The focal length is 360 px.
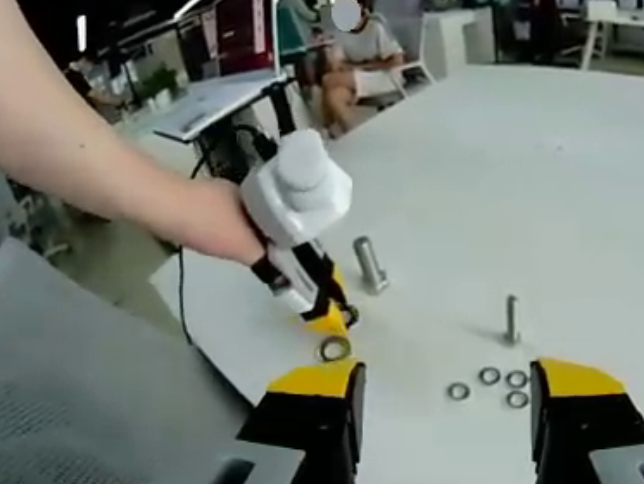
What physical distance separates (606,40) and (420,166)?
14.875 ft

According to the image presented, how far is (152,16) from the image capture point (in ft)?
14.258

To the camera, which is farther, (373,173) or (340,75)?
(340,75)

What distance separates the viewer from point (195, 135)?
25.11 inches

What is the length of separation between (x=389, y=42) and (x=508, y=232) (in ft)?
6.840

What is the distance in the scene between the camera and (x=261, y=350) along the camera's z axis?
1.263 feet

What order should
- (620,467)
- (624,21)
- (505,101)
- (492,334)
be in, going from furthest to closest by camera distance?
(624,21) → (505,101) → (492,334) → (620,467)

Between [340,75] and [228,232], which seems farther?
[340,75]

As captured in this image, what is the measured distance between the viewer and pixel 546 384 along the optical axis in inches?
3.22

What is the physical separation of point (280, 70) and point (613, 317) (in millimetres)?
717

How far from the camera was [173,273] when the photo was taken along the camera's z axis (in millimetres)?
568

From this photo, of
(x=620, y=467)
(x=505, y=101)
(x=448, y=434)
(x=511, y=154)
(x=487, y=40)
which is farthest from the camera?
(x=487, y=40)

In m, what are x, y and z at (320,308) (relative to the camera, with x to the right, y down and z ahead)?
(-0.003, 0.059, 0.324)

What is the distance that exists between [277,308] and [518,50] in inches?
167.18

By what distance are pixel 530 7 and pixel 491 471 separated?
4.319 metres

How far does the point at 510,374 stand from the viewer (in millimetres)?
262

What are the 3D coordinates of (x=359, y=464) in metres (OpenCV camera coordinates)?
(0.017, 0.176, 0.252)

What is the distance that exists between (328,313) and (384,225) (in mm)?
195

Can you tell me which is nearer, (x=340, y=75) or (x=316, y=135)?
(x=316, y=135)

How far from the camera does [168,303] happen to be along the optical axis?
19.99 inches

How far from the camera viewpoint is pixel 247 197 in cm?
26.8

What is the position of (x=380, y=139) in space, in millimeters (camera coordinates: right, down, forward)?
(118, -213, 733)

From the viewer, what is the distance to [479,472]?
0.692 ft
